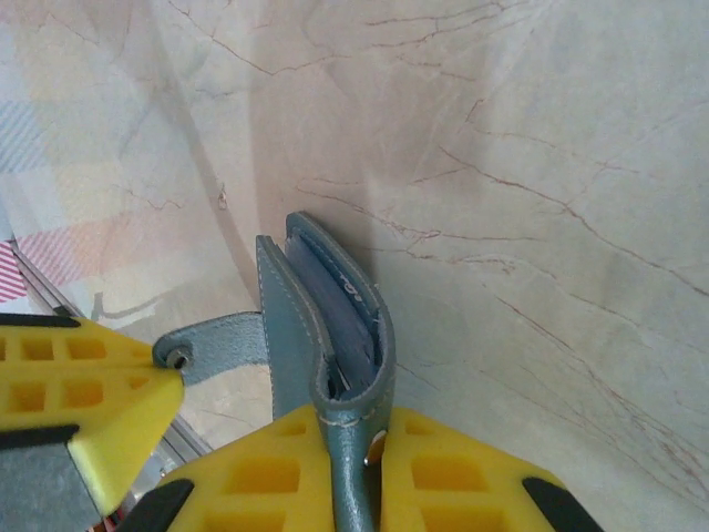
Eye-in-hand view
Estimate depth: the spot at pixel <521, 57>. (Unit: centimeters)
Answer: Roughly 7.4 centimeters.
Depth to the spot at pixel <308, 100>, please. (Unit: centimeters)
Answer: About 11.3 centimeters from the camera.
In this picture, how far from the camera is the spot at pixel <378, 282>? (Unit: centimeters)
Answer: 11.6 centimeters, roughly.
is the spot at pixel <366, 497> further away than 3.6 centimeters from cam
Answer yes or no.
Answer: yes
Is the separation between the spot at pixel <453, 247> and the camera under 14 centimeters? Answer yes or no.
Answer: yes
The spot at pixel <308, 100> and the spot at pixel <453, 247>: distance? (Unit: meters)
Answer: Just about 0.054 meters.
